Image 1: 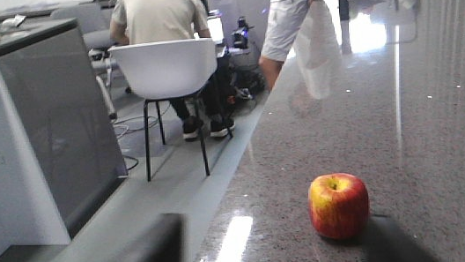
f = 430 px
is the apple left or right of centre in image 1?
Right.
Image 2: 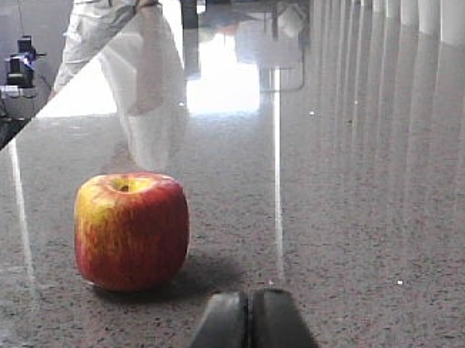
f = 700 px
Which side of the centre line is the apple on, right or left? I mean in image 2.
Left.
